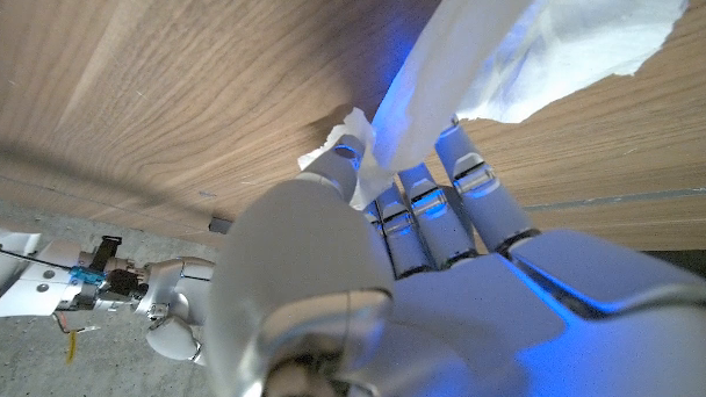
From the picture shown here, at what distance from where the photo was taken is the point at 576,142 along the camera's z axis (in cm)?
19.2

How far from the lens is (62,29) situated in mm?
143

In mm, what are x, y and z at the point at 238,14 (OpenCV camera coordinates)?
(-56, -82, 127)

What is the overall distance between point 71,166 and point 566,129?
1.717ft

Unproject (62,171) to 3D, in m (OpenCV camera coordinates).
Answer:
(-0.391, -0.033, 0.340)

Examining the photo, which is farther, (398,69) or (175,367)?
(175,367)

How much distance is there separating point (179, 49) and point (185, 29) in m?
0.016

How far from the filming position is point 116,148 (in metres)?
0.263

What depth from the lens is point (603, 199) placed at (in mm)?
272

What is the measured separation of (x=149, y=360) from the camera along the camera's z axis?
670 millimetres

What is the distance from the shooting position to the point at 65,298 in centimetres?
27.5

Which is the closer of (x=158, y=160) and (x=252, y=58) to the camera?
(x=252, y=58)

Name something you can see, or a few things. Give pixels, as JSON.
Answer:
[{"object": "paper towel", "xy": [521, 44]}]

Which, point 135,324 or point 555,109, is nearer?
point 555,109

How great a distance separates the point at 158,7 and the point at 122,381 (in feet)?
2.812

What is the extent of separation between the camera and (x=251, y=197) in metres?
0.364

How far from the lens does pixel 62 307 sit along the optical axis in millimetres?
277

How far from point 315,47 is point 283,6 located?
2.3 centimetres
